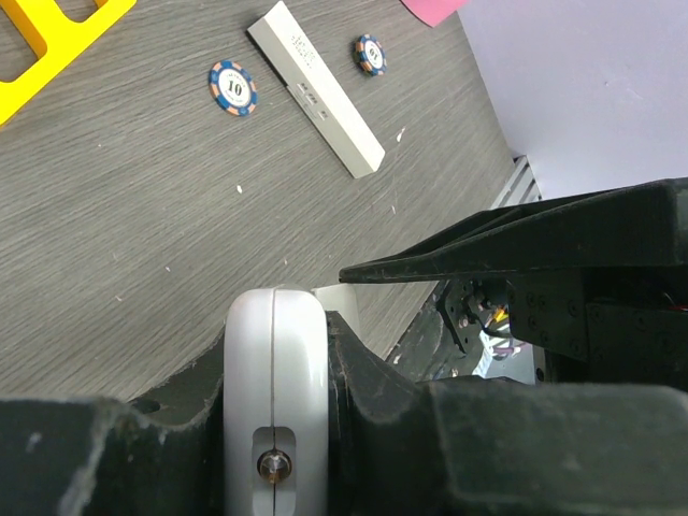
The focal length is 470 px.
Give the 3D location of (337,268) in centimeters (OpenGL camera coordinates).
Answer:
(-0.6, -0.8, -38.2)

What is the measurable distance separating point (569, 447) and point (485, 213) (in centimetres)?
18.9

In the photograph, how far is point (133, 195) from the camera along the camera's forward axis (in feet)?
0.84

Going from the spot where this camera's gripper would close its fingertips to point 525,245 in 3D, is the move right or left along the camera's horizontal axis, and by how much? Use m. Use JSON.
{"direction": "right", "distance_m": 0.078}

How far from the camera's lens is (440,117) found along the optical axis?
573 millimetres

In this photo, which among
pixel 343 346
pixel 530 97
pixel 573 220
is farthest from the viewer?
pixel 530 97

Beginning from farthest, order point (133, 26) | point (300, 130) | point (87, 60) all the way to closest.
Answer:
point (300, 130) → point (133, 26) → point (87, 60)

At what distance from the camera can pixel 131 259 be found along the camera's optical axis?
249 millimetres

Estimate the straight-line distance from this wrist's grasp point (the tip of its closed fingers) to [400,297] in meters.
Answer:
0.30

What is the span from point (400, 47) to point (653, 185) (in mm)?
452

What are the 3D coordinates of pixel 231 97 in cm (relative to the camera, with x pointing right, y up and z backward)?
(-7.9, 11.3, -32.0)

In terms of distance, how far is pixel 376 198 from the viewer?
0.44m

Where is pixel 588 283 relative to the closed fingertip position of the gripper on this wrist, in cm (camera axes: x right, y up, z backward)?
(10.5, 1.0, -2.7)

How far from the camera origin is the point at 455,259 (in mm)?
173

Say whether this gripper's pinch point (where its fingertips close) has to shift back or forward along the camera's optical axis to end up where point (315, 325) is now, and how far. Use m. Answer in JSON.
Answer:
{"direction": "back", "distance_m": 0.067}

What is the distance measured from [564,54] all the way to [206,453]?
2.493ft

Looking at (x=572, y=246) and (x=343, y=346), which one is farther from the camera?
(x=572, y=246)

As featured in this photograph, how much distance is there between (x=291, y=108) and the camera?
0.37 m

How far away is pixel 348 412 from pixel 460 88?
62.3 centimetres

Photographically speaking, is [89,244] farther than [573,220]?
Yes

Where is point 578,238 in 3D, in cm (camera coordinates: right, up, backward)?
(7.1, 0.6, -14.9)

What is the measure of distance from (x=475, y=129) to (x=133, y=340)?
54.8cm

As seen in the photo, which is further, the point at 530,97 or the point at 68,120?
the point at 530,97

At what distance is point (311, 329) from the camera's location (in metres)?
0.08

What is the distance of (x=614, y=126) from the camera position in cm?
69.5

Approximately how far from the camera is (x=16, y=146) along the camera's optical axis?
0.696 feet

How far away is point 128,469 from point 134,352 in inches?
8.88
